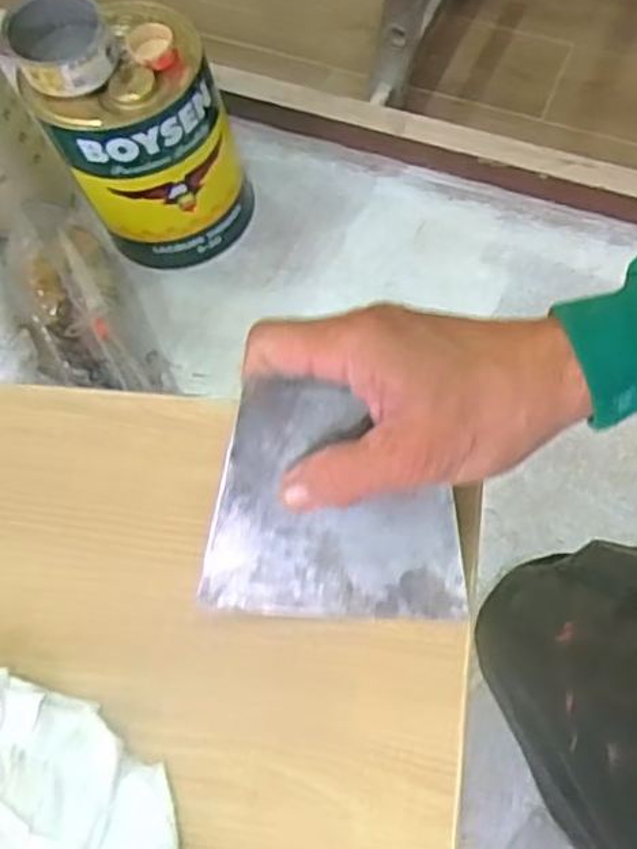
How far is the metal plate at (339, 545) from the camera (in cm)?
31.8
